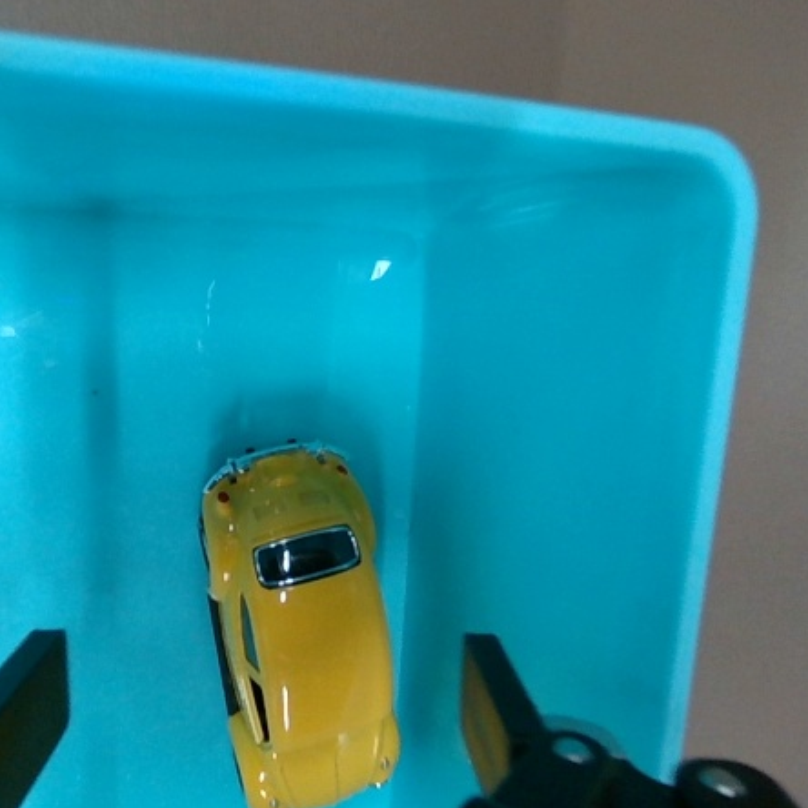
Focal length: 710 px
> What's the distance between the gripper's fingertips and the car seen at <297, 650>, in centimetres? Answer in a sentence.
The straight-line distance between the gripper tips and the car seen at <297, 650> is 1.3 centimetres.
